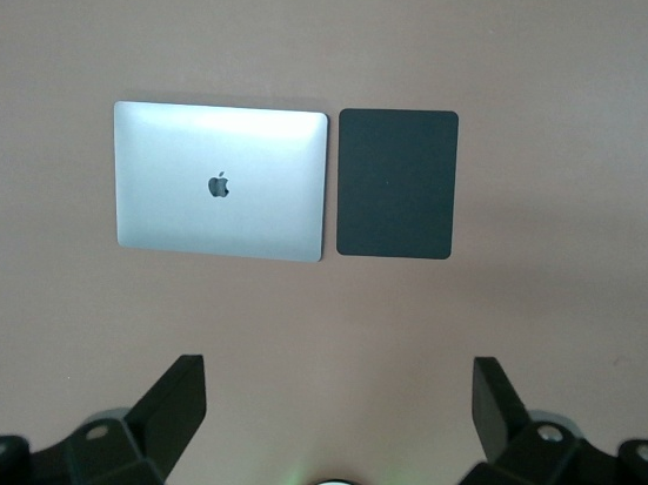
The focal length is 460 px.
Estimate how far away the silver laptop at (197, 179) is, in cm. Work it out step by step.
Actual span ~ 30.6 cm
Edge pixels: (115, 175), (324, 187)
Apparent span = sqrt((324 - 115)**2 + (187 - 175)**2) = 209 px
Distance = focal length * actual span / apparent span = 460 * 30.6 / 209 = 67.3 cm
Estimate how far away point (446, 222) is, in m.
0.647
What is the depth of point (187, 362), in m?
0.142
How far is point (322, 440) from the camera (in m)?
0.710
